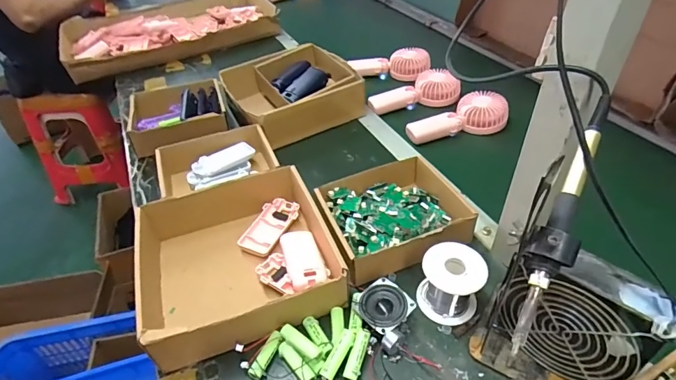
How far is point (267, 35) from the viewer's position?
1.014m

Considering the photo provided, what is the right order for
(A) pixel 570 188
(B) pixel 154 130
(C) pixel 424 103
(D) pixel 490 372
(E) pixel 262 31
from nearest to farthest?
1. (A) pixel 570 188
2. (D) pixel 490 372
3. (B) pixel 154 130
4. (C) pixel 424 103
5. (E) pixel 262 31

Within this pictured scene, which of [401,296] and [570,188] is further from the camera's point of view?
[401,296]

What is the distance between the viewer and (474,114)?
0.712 m

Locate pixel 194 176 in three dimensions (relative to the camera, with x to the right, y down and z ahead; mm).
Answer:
(-220, -21, 633)

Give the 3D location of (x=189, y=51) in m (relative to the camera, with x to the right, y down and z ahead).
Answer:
(-0.342, -0.319, 0.949)

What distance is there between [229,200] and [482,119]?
0.447 m

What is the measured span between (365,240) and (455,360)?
6.55 inches

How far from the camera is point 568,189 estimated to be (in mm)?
314

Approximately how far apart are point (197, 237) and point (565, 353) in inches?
17.45

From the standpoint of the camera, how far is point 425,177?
0.583 m

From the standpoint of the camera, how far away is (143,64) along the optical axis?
3.048 ft

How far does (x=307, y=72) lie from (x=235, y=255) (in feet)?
1.218

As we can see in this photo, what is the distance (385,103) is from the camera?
77.9cm

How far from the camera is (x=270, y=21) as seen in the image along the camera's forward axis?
40.08 inches

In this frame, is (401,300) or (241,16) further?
(241,16)

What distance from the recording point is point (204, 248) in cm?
54.4

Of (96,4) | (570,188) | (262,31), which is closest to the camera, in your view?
(570,188)

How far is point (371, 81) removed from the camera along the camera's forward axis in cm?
91.9

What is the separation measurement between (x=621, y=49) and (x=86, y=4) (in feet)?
4.770

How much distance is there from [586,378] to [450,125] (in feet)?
1.456

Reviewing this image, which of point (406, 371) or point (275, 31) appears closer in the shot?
point (406, 371)

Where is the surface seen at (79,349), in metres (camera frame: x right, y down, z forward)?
(-0.589, 0.363, 0.939)
